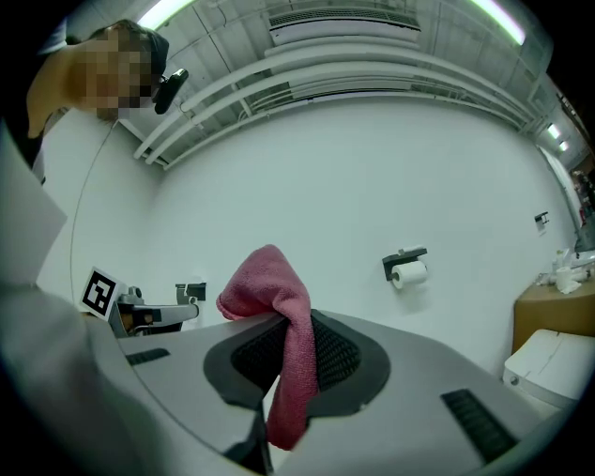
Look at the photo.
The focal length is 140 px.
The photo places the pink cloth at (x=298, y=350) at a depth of 8 cm.
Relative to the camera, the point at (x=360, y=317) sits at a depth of 51 cm.
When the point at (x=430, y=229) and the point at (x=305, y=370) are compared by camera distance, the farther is the point at (x=430, y=229).
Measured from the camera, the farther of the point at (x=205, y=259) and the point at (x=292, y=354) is the point at (x=205, y=259).
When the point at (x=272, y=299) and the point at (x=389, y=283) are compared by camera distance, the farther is the point at (x=389, y=283).
